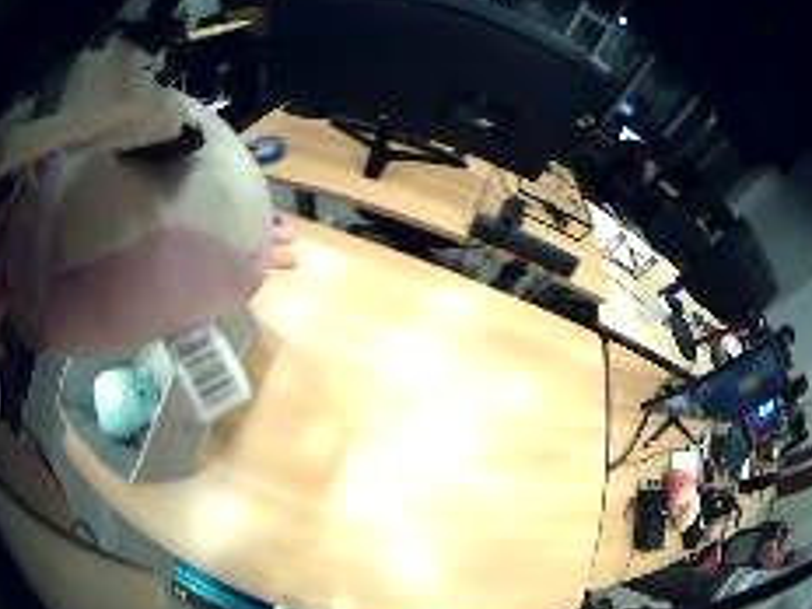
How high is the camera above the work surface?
48.8 cm.
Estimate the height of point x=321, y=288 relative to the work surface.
0.0 cm.
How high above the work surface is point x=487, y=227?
11.3 cm.
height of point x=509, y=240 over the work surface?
11.1 cm.
